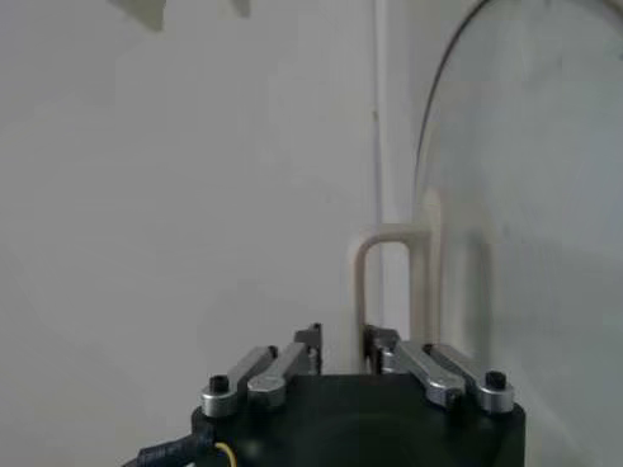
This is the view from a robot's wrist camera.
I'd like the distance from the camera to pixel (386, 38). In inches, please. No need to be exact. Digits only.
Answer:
18
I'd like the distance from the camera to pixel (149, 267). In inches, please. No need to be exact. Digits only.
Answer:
23
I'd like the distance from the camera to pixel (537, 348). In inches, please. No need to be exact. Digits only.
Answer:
6
